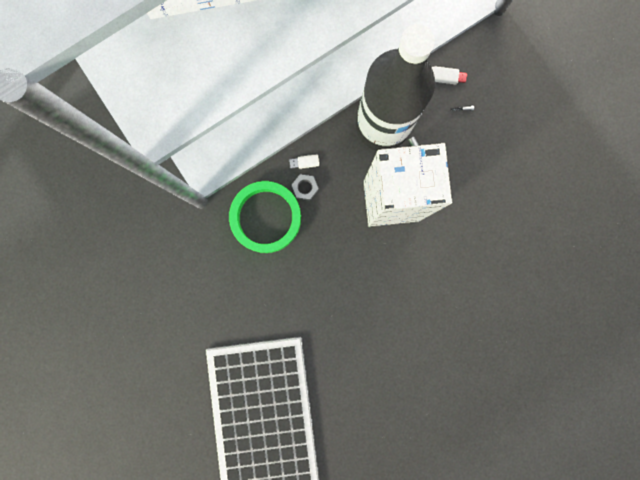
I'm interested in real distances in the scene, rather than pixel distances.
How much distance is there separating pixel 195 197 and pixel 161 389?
0.273 metres

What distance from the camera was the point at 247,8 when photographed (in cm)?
57.4

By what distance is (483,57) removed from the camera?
0.837 m

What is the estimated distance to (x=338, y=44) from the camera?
572mm

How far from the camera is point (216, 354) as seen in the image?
799 millimetres

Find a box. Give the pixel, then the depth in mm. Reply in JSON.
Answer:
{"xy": [407, 184], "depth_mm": 615}

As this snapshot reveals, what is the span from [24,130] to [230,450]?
53.0cm

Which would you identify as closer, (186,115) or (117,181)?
(186,115)

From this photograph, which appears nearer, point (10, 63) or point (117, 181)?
point (10, 63)

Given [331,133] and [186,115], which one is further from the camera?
[331,133]

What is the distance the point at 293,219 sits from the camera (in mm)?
799

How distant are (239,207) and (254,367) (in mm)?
218

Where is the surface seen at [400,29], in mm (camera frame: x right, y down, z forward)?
(113, -296, 826)

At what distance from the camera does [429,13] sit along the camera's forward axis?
2.714ft

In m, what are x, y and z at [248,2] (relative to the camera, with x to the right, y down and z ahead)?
(-0.070, -0.232, 0.575)

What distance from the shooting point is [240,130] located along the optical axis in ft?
2.683

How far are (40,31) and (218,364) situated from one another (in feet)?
1.812

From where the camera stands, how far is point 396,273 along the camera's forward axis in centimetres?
81.9
